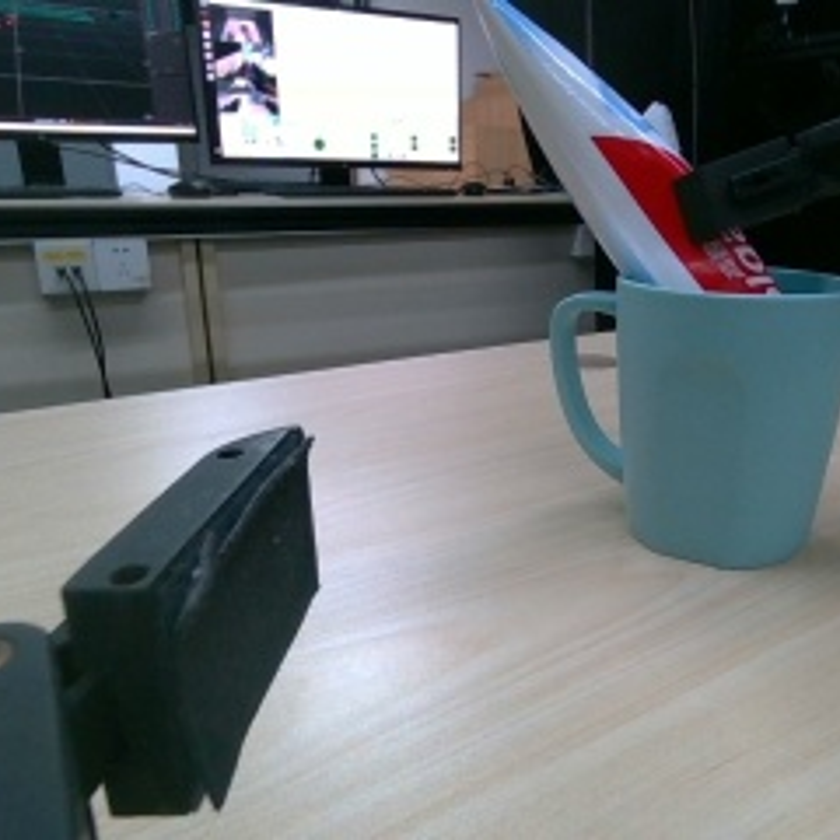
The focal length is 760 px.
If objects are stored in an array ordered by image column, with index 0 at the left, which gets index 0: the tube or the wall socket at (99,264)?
the wall socket

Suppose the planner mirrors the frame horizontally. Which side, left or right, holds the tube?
left

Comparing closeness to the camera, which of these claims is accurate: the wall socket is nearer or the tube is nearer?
the tube is nearer

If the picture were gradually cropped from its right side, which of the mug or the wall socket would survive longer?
the wall socket

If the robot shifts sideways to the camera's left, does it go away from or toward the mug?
away from

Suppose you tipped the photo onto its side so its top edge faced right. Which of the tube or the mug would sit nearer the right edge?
the tube

